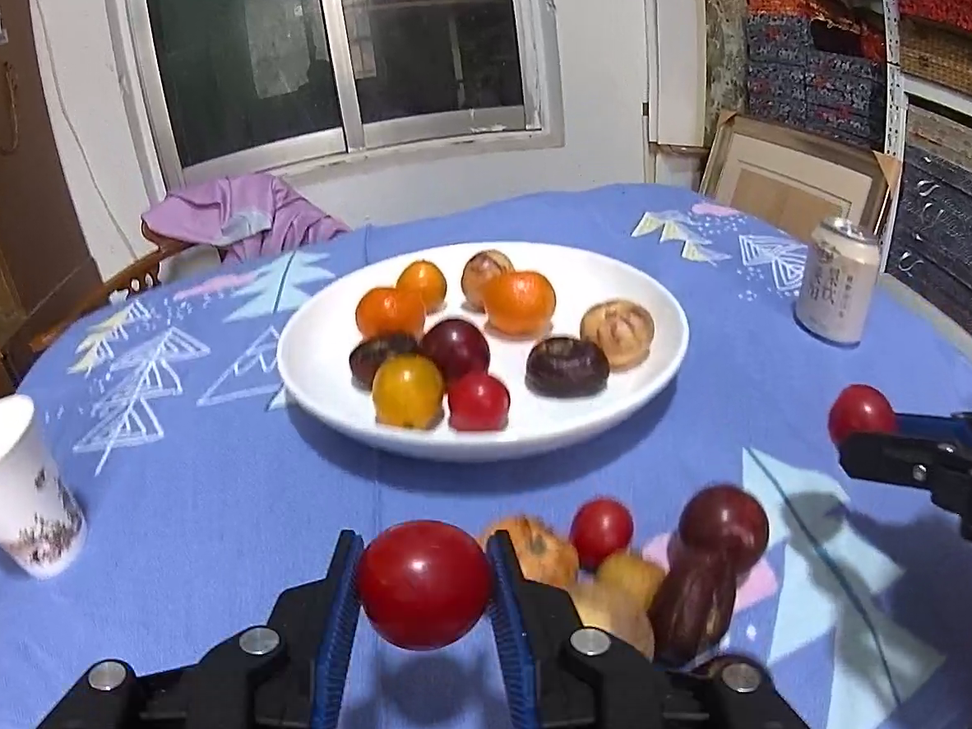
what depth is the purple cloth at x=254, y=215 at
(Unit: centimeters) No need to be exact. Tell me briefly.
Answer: It's about 96 centimetres away.
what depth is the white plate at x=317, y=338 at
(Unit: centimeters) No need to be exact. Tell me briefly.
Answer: It's about 34 centimetres away.
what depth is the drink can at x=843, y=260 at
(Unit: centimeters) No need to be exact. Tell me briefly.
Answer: It's about 26 centimetres away.
